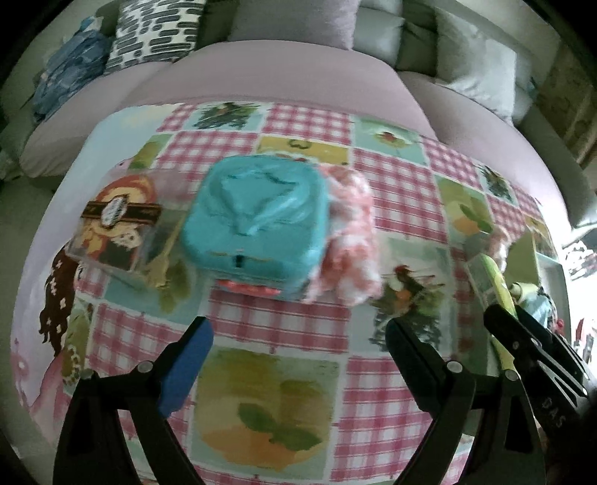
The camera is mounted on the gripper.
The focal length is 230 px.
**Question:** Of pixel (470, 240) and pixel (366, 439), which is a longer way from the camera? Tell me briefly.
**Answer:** Pixel (470, 240) is the more distant one.

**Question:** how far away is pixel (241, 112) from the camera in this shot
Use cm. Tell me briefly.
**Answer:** 28.6 cm.

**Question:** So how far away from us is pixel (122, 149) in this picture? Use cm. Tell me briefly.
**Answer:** About 24.5 cm from the camera.

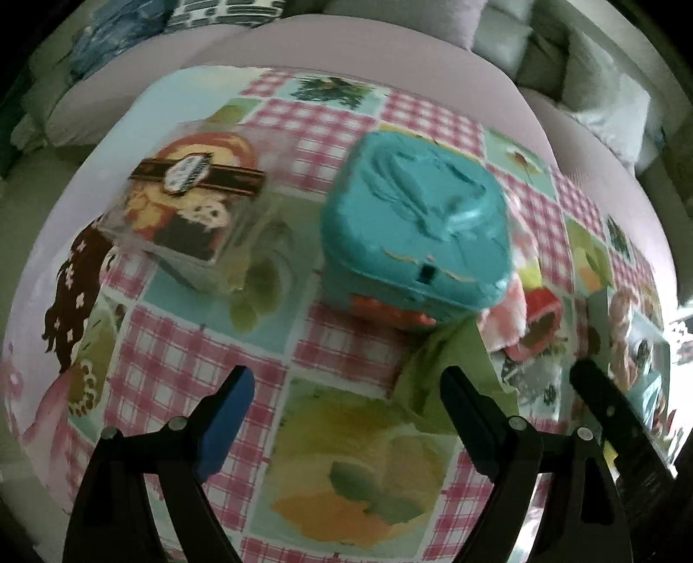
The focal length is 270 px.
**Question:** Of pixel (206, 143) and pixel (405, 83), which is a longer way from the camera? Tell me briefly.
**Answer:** Pixel (405, 83) is the more distant one.

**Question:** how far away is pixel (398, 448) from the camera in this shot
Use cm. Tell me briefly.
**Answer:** 14.3 cm.

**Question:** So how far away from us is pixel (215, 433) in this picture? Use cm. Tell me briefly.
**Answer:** About 7.2 cm from the camera.

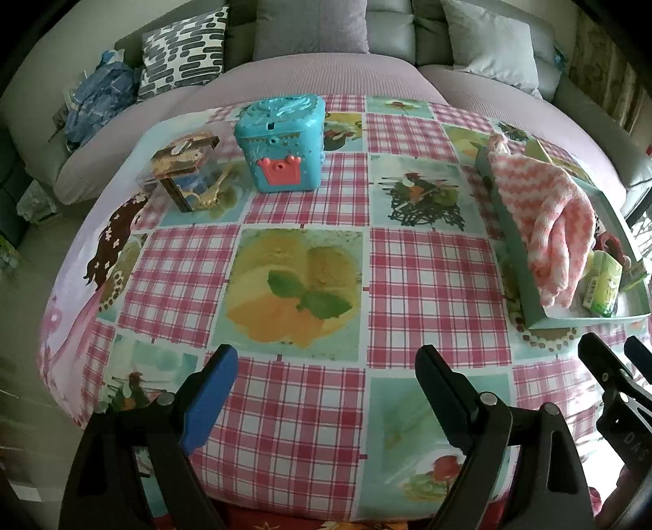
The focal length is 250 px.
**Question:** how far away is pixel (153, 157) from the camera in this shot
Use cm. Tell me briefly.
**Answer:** 22.3 cm.

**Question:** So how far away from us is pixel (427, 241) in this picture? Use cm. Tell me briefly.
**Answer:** About 21.1 cm from the camera.

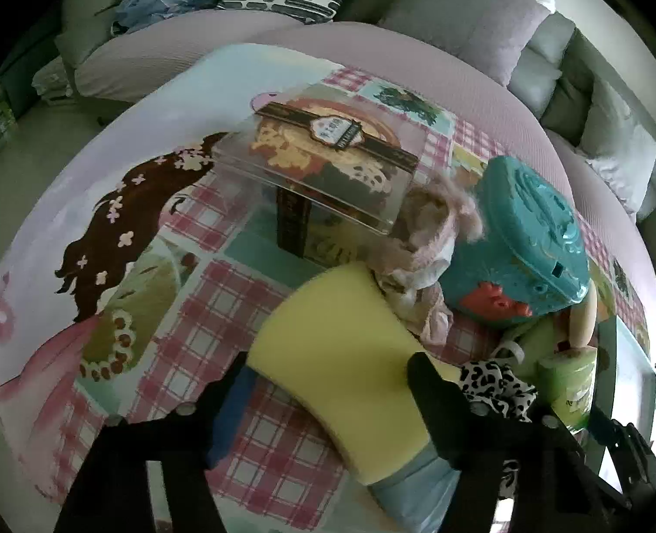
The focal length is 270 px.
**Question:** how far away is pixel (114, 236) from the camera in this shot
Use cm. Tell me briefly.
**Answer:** 14.2 cm.

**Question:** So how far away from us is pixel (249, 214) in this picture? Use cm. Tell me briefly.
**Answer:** About 17.1 cm from the camera.

